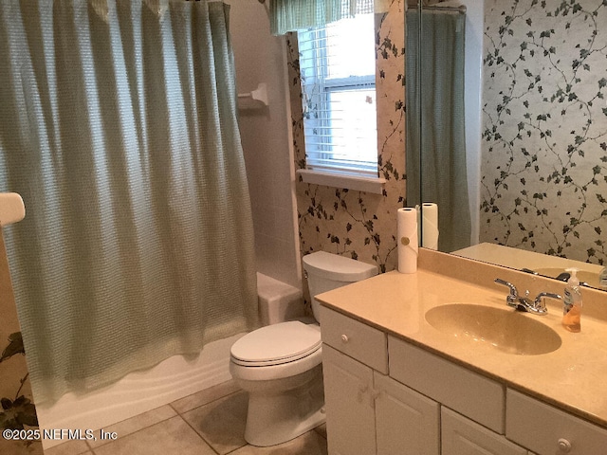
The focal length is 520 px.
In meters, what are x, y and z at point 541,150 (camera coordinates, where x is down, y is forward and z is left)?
(-0.25, 1.65, -0.76)

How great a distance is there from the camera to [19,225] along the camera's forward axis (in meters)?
2.16

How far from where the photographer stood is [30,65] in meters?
2.11

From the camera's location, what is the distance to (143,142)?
2.44 m

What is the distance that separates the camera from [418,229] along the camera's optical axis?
212 centimetres

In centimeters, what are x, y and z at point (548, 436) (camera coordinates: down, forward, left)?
(48, 119, -56)

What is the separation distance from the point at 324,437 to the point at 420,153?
1344 millimetres

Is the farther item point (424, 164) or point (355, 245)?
point (355, 245)

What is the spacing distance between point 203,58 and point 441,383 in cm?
192

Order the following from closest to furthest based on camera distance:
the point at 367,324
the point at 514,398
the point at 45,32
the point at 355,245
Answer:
the point at 514,398 < the point at 367,324 < the point at 45,32 < the point at 355,245

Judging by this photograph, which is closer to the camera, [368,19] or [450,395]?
[450,395]

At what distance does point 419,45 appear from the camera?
204 centimetres

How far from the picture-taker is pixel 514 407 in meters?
1.25

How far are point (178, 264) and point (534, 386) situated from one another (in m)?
1.85

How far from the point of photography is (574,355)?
4.39 feet

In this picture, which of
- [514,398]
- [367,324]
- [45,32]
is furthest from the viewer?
[45,32]

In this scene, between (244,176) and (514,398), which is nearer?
(514,398)

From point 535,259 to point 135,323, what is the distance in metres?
1.83

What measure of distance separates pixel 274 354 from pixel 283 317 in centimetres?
71

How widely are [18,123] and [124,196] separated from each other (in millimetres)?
529

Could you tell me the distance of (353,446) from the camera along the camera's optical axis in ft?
5.97

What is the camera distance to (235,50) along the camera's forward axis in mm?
2994

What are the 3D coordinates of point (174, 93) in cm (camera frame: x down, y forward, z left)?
(-65, 249, 62)
